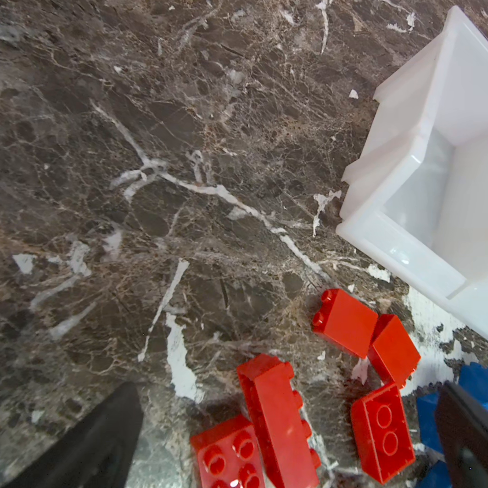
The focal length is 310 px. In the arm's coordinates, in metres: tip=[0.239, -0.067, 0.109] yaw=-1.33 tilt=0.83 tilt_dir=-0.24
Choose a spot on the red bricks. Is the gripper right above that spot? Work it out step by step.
Red bricks: pixel (275, 406)
Where the gripper would land: (203, 357)
Error right in the image ~ 0.032 m
Error up in the image ~ -0.021 m
Image right, in the arm's axes = (cos(yaw), sin(yaw)) = (cos(-1.33), sin(-1.33)) = (0.238, -0.971)
Image up, in the arm's axes = (-sin(yaw), cos(yaw)) = (0.971, 0.238)
Move = error right * image right + error up * image up = 0.032 * (0.238, -0.971) + (-0.021) * (0.971, 0.238) = (-0.013, -0.036) m
Target = tip + move = (0.239, -0.067) + (-0.013, -0.036) = (0.226, -0.103) m
Length of the move = sqrt((-0.013)**2 + (-0.036)**2) = 0.038 m
Lined up (within 0.02 m)? 0.038 >= 0.02, so no
